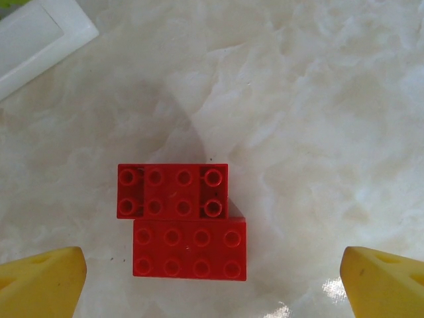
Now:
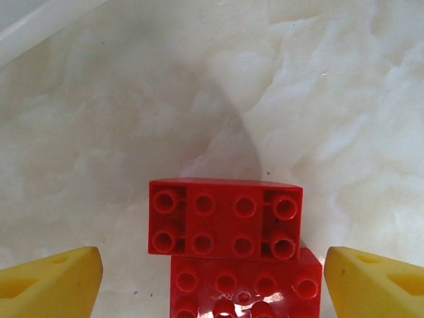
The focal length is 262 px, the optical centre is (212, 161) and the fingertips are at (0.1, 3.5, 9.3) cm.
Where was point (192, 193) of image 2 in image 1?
[147, 170]
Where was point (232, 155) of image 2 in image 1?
[183, 146]
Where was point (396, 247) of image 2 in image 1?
[315, 214]
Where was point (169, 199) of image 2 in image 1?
[130, 175]
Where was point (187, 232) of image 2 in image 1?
[144, 201]
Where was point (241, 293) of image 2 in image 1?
[183, 245]
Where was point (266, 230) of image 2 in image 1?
[204, 199]
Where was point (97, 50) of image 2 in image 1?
[86, 75]
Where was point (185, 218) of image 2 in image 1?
[143, 191]
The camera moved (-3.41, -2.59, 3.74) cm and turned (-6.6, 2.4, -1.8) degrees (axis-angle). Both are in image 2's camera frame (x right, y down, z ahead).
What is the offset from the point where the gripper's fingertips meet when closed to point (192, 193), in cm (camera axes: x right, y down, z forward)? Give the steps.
Same point in image 1: (147, 170)
Lens distortion: small
Without the rotation = (147, 170) rotated by (6.6, -2.4, 1.8) degrees = (135, 137)
Shift in x = 135 - 192 = -57 px
Pixels from centre = 135 - 212 = -77 px
Depth = (focal length * move right - pixels from centre * move ahead) / shift = (262 * (-3.41) - (-77) * 3.74) / (-57) = (-893.42 - (-287.98)) / (-57) = -605.44 / (-57) = 10.6 cm
Right of the camera = (x - centre x) * depth / focal length = (192 - 212) * 10.6 / 262 = -0.8 cm
Down from the camera = (y - centre y) * depth / focal length = (193 - 161) * 10.6 / 262 = 1.3 cm
From the fingertips = (right, down, depth) - fingertips = (-0.8, 1.3, 10.6) - (0.1, 3.5, 9.3) = (-0.9, -2.2, 1.3) cm
Is that point where the fingertips would close? no
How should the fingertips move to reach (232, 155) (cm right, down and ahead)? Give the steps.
Same point in image 1: (183, 146)
Lens distortion: small
Without the rotation = (183, 146) rotated by (6.6, -2.4, 1.8) degrees = (172, 114)
Shift in x = 172 - 232 = -60 px
Pixels from centre = 172 - 212 = -40 px
Depth = (focal length * move right - pixels from centre * move ahead) / shift = (262 * (-3.41) - (-40) * 3.74) / (-60) = (-893.42 - (-149.6)) / (-60) = -743.82 / (-60) = 12.4 cm
Right of the camera = (x - centre x) * depth / focal length = (232 - 212) * 12.4 / 262 = 0.9 cm
Down from the camera = (y - centre y) * depth / focal length = (155 - 161) * 12.4 / 262 = -0.3 cm
From the fingertips = (right, down, depth) - fingertips = (0.9, -0.3, 12.4) - (0.1, 3.5, 9.3) = (0.8, -3.8, 3.1) cm
Is that point where the fingertips would close? no
